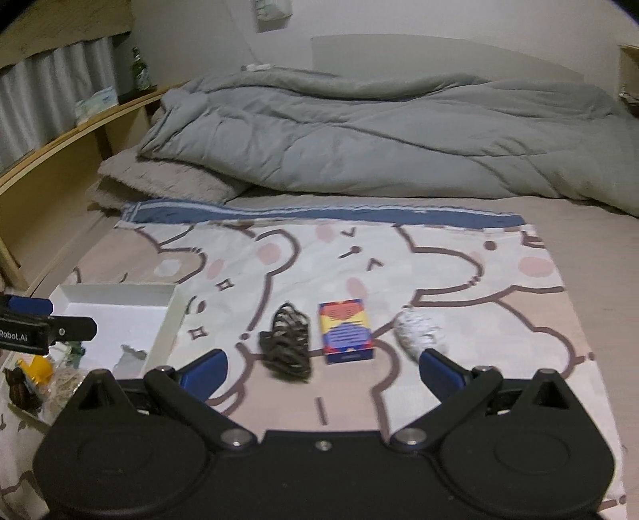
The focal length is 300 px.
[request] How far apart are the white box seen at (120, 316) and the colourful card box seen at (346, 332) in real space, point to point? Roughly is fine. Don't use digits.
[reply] fifteen inches
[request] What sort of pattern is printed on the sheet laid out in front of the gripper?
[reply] It has cartoon animal shapes outlined in brown, with pink spots and small star-like marks.
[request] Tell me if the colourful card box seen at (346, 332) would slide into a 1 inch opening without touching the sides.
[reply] no
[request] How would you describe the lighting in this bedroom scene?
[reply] Soft and fairly even
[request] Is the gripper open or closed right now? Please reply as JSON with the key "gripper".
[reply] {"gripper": "open"}
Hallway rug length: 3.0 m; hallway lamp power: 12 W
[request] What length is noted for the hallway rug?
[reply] 3.0 m
